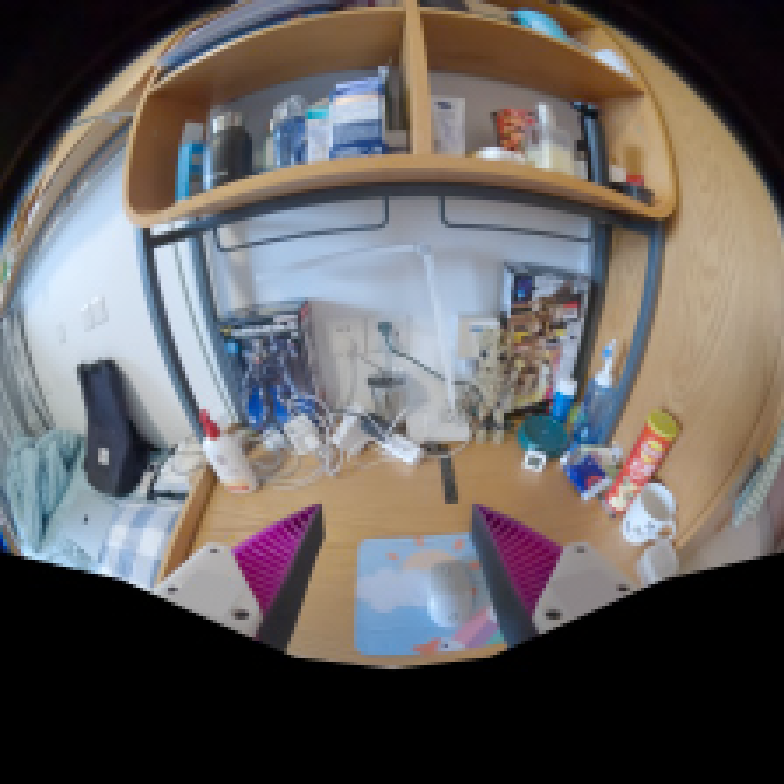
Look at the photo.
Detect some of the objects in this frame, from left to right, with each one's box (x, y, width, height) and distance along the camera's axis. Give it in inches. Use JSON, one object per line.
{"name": "white power strip", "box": [154, 542, 108, 95], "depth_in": 2.7}
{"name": "white bottle with red cap", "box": [200, 410, 59, 84], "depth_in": 19.9}
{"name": "white desk lamp", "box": [298, 245, 174, 199], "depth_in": 27.2}
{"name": "blue mouse pad", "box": [354, 532, 150, 122], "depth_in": 14.0}
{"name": "white power strip", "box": [382, 434, 42, 32], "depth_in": 23.7}
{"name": "white computer mouse", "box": [427, 560, 45, 66], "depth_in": 14.3}
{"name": "green round container", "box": [518, 416, 52, 42], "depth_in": 24.4}
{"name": "clear blue bottle", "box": [570, 340, 46, 104], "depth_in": 21.1}

